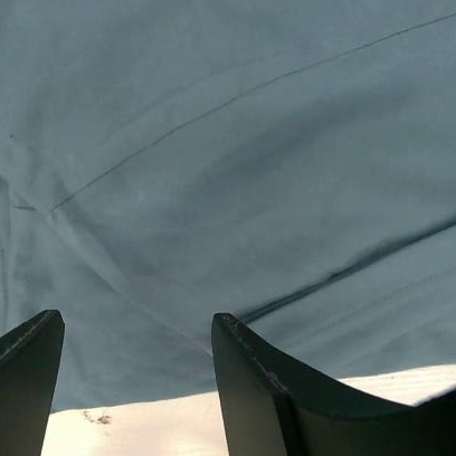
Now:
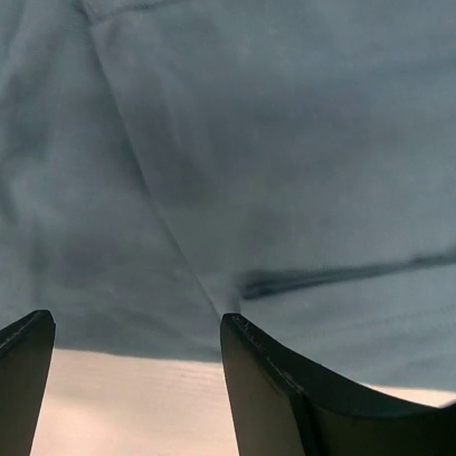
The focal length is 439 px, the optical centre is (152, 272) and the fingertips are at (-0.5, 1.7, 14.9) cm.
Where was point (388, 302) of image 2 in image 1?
[322, 312]
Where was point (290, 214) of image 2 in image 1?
[219, 274]
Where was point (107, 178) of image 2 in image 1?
[93, 289]
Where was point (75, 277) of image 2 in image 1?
[101, 354]
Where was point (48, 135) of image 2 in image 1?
[50, 275]
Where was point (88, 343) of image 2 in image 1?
[129, 397]
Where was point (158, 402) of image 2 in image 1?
[201, 430]
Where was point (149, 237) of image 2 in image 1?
[136, 317]
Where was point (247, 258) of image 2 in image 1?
[208, 311]
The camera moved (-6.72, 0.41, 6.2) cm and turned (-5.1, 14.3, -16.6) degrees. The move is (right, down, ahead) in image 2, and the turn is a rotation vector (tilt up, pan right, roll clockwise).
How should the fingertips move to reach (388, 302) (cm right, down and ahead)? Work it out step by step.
In image 1: (322, 312)
Lens distortion: small
With the camera's turn undone = (322, 312) rotated by (5.1, -14.3, 16.6) degrees = (194, 301)
Shift in x = 194 - 388 = -194 px
Pixels from centre = 194 - 152 = 42 px
Depth = (focal length · move right - pixels from centre · move ahead) / shift = (439 · (-6.72) - 42 · 6.2) / (-194) = (-2950.08 - 260.4) / (-194) = -3210.48 / (-194) = 16.5 cm
Right of the camera = (x - centre x) · depth / focal length = (388 - 152) · 16.5 / 439 = 8.9 cm
Down from the camera = (y - centre y) · depth / focal length = (302 - 272) · 16.5 / 439 = 1.1 cm
From the fingertips = (right, down, depth) - fingertips = (8.9, 1.1, 16.5) - (-0.5, 1.7, 14.9) = (9.4, -0.6, 1.6) cm
Is that point where the fingertips would close? no
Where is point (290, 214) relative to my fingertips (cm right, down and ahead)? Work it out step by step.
In image 1: (219, 274)
Lens distortion: small
With the camera's turn undone = (219, 274) rotated by (5.1, -14.3, 16.6) degrees = (113, 238)
Shift in x = 113 - 290 = -177 px
Pixels from centre = 113 - 152 = -39 px
Depth = (focal length · move right - pixels from centre · move ahead) / shift = (439 · (-6.72) - (-39) · 6.2) / (-177) = (-2950.08 - (-241.8)) / (-177) = -2708.28 / (-177) = 15.3 cm
Right of the camera = (x - centre x) · depth / focal length = (290 - 152) · 15.3 / 439 = 4.8 cm
Down from the camera = (y - centre y) · depth / focal length = (214 - 272) · 15.3 / 439 = -2.0 cm
From the fingertips = (right, down, depth) - fingertips = (4.8, -2.0, 15.3) - (-0.5, 1.7, 14.9) = (5.3, -3.7, 0.4) cm
Is that point where the fingertips would close? no
